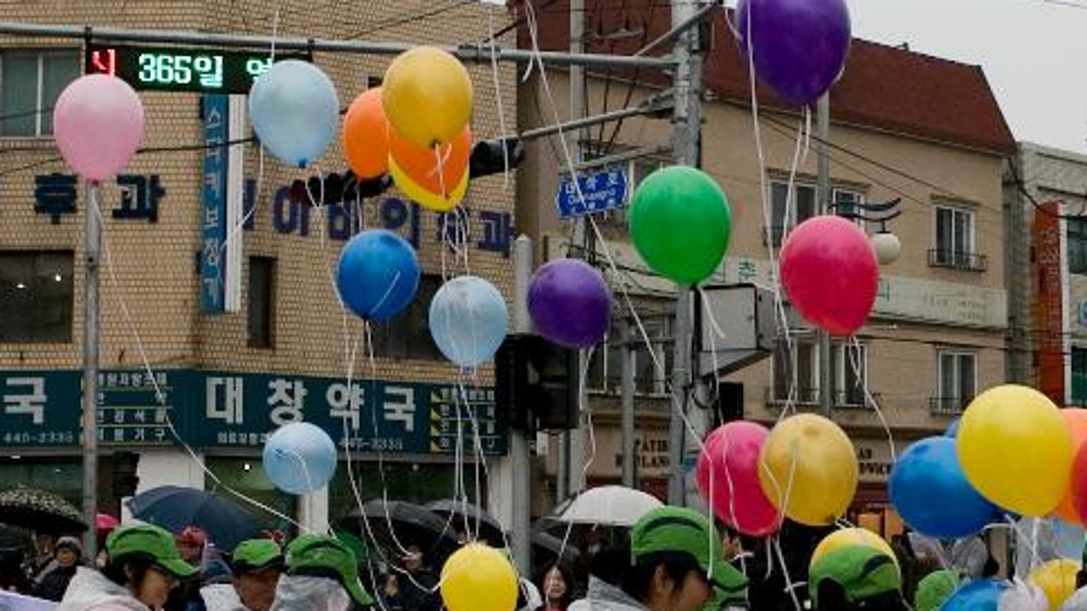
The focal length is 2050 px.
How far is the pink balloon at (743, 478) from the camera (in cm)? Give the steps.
Endpoints: (732, 421), (750, 537)
Real size ≈ 37.9 cm
Size in the image = sqrt((750 - 732)^2 + (537 - 421)^2) = 117 px
Depth = focal length * real size / size in the image = 2050 * 37.9 / 117 = 664.1 cm
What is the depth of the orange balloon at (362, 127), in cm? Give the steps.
Endpoints: (363, 90), (372, 179)
Real size ≈ 38.6 cm
Size in the image = sqrt((372 - 363)^2 + (179 - 90)^2) = 89 px
Depth = focal length * real size / size in the image = 2050 * 38.6 / 89 = 889.1 cm
